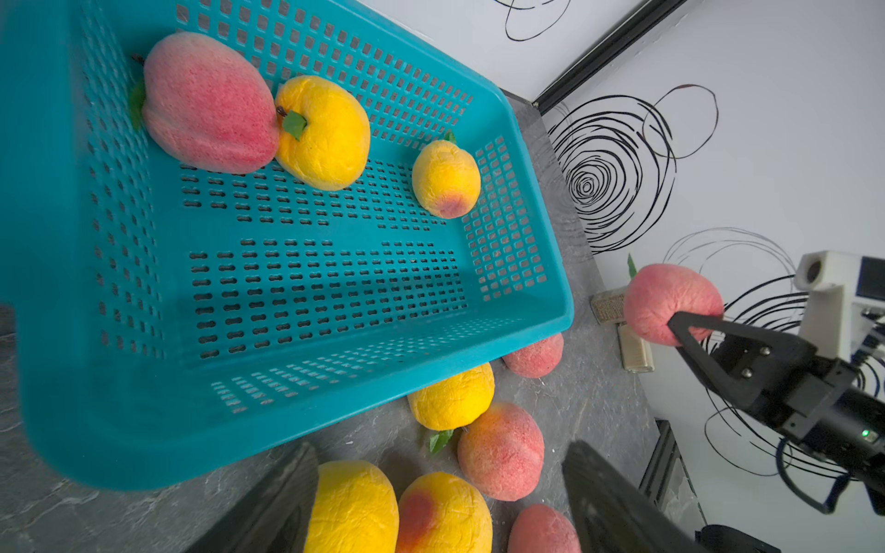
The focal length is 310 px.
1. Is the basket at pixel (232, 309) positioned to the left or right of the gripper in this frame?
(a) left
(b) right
a
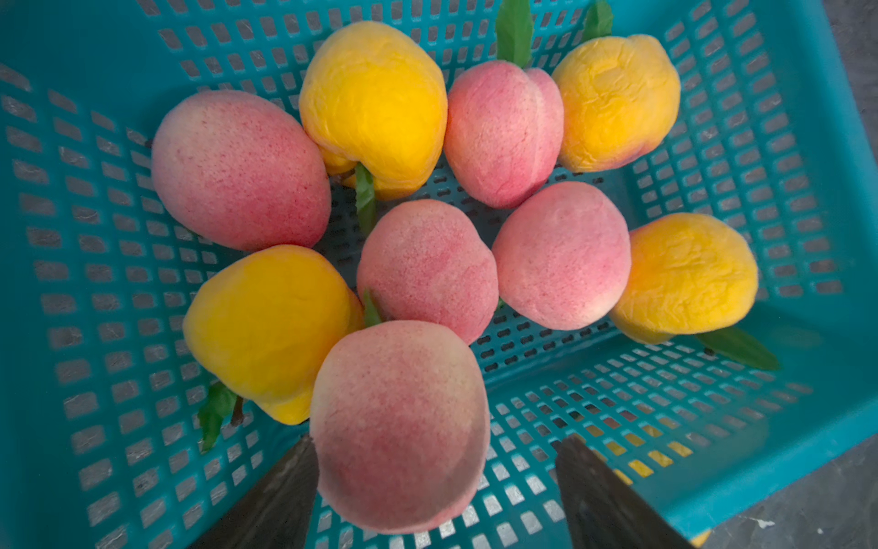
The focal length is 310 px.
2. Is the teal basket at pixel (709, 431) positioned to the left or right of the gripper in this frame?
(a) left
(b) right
b
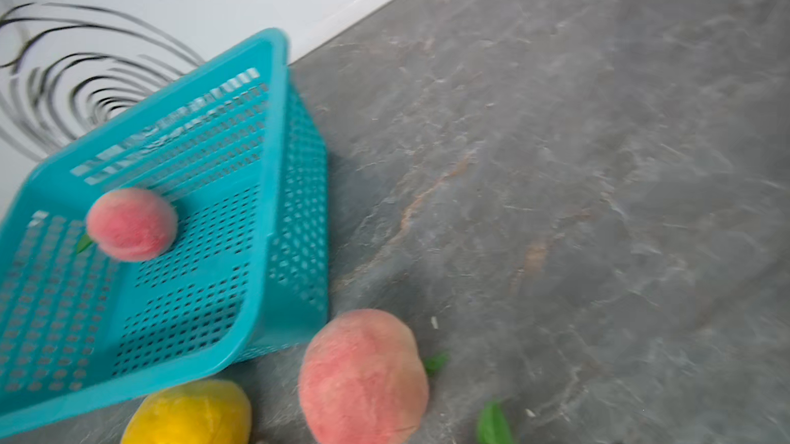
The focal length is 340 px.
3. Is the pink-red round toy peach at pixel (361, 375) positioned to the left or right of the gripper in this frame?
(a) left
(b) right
a
